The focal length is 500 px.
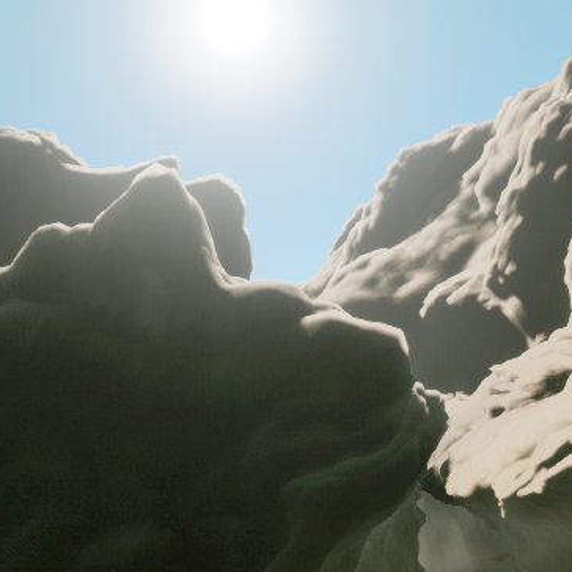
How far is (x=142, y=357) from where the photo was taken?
9550 mm

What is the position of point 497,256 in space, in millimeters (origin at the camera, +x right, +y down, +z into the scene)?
(23569, -3214, 52716)

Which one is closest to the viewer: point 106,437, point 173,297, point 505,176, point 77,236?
point 106,437

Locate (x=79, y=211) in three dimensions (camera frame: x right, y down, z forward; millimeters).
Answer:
(-15993, -6151, 43037)

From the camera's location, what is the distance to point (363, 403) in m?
8.91

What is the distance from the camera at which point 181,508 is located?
8.50 meters

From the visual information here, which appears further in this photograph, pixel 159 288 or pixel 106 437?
pixel 159 288

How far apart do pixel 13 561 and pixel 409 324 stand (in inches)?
2509

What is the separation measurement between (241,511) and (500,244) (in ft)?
164

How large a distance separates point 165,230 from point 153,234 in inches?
9.4

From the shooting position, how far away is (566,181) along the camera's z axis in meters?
43.6

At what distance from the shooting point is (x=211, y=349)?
965 centimetres

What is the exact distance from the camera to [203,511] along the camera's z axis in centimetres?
866

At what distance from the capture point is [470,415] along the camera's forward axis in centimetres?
3757

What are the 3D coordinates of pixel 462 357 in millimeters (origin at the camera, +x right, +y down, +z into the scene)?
(21402, 8546, 58533)

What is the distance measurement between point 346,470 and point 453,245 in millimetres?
66164

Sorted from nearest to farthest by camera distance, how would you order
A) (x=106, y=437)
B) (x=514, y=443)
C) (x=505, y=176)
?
1. (x=106, y=437)
2. (x=514, y=443)
3. (x=505, y=176)

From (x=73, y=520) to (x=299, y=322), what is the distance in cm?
434

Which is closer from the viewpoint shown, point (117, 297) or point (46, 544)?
point (46, 544)

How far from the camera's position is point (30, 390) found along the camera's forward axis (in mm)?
8575

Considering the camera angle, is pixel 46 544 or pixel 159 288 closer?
pixel 46 544

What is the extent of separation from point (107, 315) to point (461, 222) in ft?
238

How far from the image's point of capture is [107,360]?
30.7 feet
